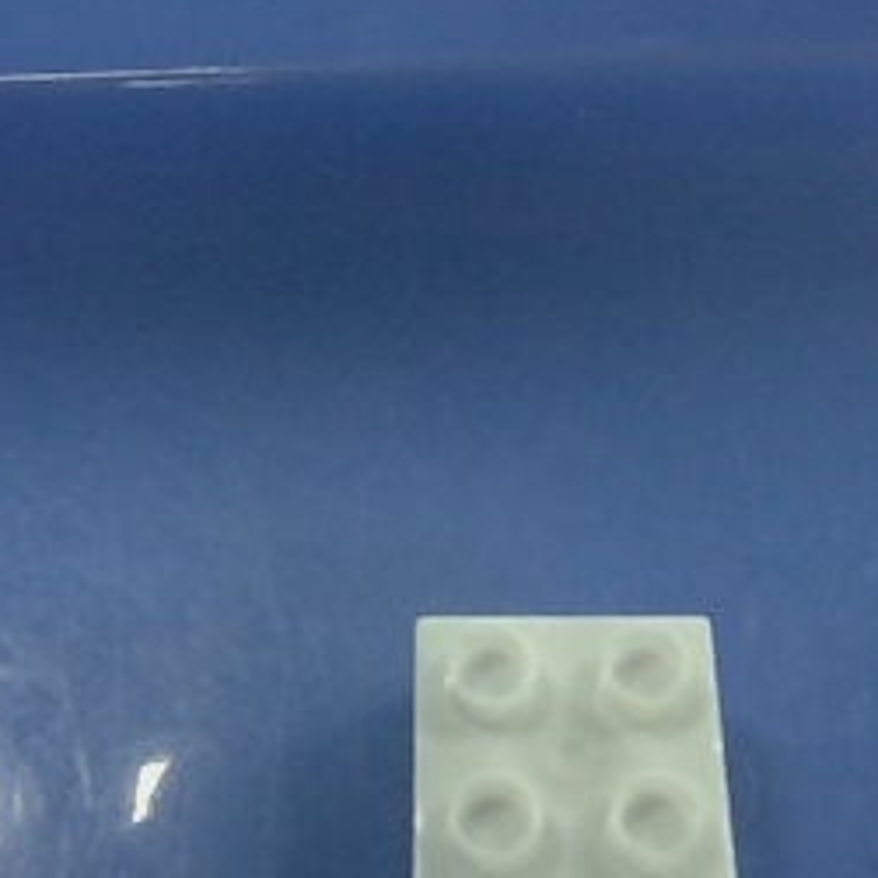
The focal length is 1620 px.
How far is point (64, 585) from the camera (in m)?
0.20
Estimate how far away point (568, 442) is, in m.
0.21
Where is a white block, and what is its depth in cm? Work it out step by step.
Position in the image: (568, 732)
Edge pixels: (418, 764), (722, 764)
Apparent span = 722 - 418 = 304 px
Real span ≈ 3.1 cm
Depth = focal length · real span / apparent span = 1620 · 3.1 / 304 = 16.5 cm
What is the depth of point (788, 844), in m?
0.18
